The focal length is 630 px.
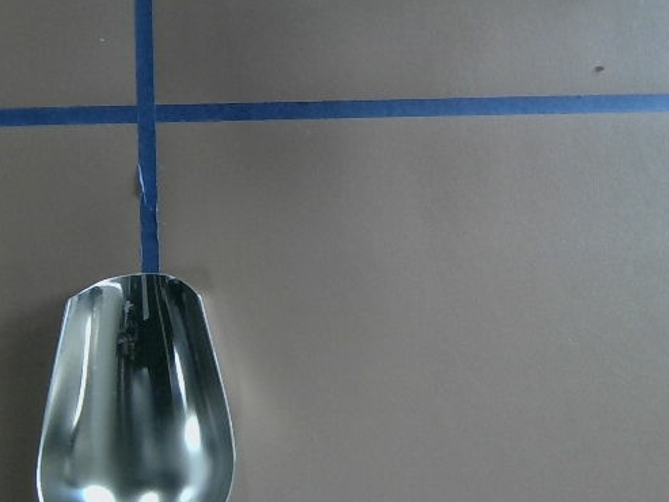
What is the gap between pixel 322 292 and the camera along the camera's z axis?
0.355m

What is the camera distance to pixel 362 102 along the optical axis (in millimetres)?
360

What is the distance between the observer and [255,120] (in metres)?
0.356

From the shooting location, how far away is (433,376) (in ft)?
1.173

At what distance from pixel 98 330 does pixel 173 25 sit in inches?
6.85

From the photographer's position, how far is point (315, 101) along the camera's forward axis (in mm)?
358

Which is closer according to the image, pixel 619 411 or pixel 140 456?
pixel 140 456

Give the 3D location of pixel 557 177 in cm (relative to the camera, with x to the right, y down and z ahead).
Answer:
(12.8, -4.2, 36.5)

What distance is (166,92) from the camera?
13.89 inches

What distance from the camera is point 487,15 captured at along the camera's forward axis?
366mm

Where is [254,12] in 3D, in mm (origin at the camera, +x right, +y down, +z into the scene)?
(-45, -134, 357)

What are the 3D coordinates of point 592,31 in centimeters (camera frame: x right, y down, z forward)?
(14.8, -12.6, 36.9)

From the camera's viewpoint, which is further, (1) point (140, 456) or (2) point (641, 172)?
(2) point (641, 172)

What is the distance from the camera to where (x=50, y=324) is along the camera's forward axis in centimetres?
34.5

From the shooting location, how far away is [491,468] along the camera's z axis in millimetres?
358

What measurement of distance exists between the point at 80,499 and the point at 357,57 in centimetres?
28.0

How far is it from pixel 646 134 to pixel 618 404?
0.516 ft

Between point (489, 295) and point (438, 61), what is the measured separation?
13.6cm

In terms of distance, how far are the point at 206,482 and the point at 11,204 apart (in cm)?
18.7

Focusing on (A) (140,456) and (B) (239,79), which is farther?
(B) (239,79)

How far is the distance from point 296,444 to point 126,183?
0.574ft
